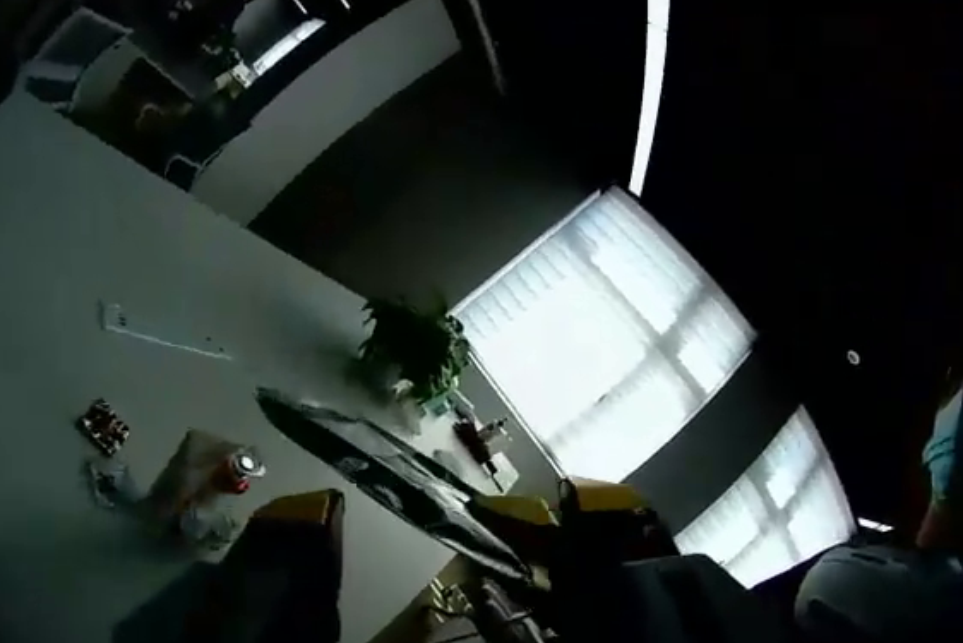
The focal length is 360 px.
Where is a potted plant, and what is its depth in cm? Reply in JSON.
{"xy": [422, 345], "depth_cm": 111.5}
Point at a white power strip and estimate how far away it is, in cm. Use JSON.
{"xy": [155, 336], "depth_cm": 46.3}
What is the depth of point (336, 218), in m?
3.267
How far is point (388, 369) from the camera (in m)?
1.124
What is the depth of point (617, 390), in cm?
227.6
